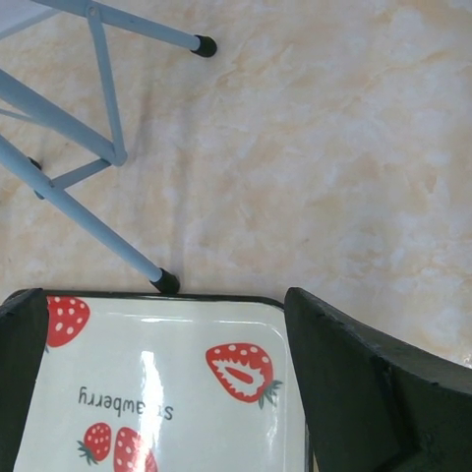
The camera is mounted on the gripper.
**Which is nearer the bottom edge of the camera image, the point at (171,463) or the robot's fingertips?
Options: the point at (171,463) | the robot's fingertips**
the point at (171,463)

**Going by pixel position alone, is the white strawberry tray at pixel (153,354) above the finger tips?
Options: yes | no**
no

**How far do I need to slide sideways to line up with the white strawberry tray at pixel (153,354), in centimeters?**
1.7 centimeters to the left

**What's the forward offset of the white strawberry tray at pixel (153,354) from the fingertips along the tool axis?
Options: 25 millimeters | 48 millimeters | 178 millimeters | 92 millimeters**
92 millimeters

